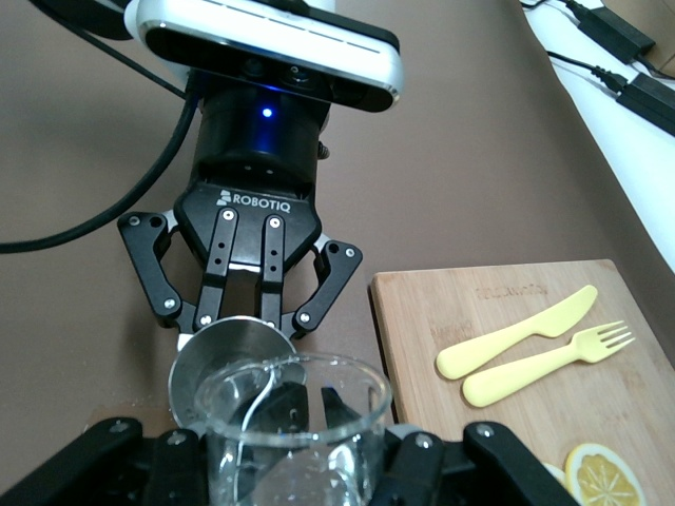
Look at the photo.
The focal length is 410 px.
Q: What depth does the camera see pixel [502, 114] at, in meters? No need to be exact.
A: 0.50 m.
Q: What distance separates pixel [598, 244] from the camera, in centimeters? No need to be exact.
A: 42 cm.
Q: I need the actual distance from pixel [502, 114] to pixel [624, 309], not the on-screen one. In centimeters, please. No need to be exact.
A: 27 cm.
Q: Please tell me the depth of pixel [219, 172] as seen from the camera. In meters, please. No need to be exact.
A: 0.22 m.
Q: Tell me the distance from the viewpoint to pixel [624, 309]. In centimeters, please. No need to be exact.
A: 36 cm.
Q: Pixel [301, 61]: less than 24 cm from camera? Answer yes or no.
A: Yes.
